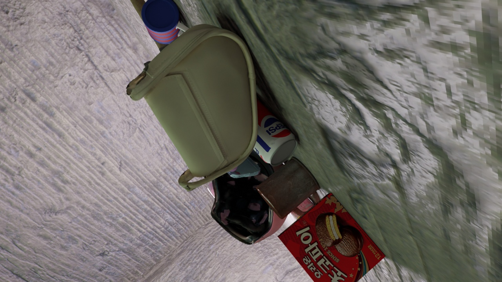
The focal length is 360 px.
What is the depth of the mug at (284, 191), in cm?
76.4
